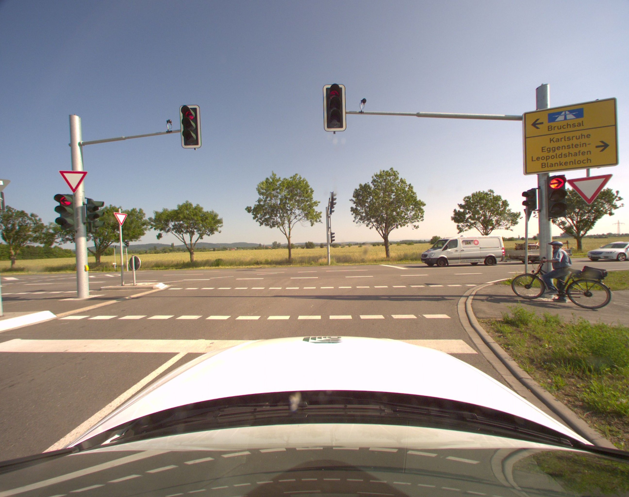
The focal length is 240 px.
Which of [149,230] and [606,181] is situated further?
[149,230]

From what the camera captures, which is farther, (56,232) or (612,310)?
(56,232)

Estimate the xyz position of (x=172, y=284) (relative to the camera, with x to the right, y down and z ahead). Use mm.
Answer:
(-6909, 1736, 11074)

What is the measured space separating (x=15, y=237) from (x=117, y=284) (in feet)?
153

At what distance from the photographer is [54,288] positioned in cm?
1109

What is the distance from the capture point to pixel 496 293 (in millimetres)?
7313

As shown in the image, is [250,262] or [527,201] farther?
[250,262]

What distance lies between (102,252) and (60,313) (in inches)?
1582

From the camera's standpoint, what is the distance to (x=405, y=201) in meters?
29.7

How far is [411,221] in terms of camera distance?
29.9 metres

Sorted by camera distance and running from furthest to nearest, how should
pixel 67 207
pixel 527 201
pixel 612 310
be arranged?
pixel 527 201
pixel 67 207
pixel 612 310

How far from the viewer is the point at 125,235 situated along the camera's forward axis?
34.7 metres

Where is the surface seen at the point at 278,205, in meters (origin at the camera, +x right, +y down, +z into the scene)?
(-5.48, -5.60, 32.10)

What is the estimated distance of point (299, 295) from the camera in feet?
25.5

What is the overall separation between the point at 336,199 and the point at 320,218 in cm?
1506

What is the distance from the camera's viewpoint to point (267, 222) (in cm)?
3564

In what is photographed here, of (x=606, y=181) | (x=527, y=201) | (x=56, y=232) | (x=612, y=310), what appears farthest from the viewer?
(x=56, y=232)

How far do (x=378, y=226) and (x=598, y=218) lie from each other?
29.9m

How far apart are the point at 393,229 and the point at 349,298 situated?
29.9 meters

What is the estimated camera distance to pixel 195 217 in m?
32.0

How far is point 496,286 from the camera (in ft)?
27.5

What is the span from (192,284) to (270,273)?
5.64m

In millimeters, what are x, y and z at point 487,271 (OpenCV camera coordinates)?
(9617, 1398, 13396)
